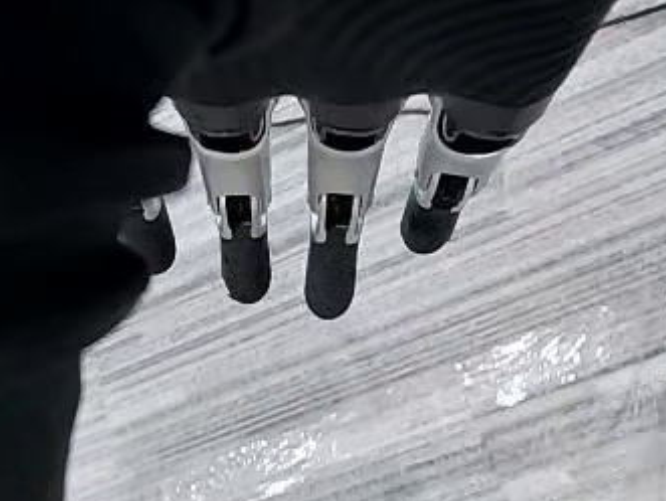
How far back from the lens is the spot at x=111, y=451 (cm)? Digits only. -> 62.8
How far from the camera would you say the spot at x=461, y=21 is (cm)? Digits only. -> 7.3
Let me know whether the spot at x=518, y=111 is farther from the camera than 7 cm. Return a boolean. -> true
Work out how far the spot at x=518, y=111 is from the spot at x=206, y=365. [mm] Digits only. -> 572
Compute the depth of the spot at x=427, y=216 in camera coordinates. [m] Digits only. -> 0.161
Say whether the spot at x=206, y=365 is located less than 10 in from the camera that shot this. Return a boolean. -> false
